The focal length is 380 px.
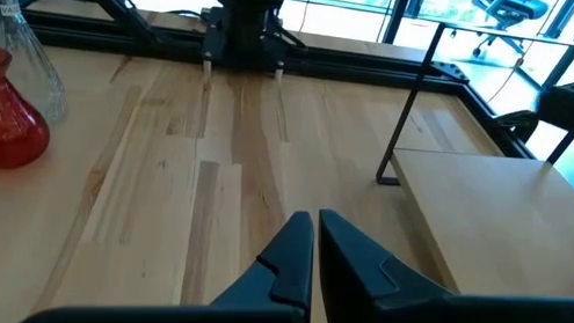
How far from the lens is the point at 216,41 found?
1.880ft

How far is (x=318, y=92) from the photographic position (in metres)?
0.567

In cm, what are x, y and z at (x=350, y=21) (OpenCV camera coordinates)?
(54.7, -120.9, 325.6)

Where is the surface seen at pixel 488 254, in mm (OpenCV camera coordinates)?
(168, 77, 315)

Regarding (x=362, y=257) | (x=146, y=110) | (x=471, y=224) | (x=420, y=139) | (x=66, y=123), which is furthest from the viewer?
(x=420, y=139)

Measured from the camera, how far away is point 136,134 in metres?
0.416

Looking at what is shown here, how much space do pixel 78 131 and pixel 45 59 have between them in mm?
80

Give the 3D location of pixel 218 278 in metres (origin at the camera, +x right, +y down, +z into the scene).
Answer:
(-0.055, 0.095, 0.302)

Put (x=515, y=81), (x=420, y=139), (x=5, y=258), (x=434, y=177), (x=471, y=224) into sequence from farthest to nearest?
(x=515, y=81)
(x=420, y=139)
(x=434, y=177)
(x=471, y=224)
(x=5, y=258)

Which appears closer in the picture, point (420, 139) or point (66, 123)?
point (66, 123)

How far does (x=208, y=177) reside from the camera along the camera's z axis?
387 mm

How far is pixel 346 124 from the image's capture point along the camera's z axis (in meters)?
0.513

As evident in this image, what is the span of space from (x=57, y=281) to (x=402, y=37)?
332.2cm

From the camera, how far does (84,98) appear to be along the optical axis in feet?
1.469

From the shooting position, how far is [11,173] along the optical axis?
34.2cm

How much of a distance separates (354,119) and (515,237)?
0.252 metres

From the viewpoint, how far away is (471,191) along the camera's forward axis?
0.375 metres

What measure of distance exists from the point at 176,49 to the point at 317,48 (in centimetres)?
23.0

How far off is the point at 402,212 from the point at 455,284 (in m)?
0.121

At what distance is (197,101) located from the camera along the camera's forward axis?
1.606 ft

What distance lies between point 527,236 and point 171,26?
59.8cm

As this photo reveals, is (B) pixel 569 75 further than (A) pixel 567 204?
Yes
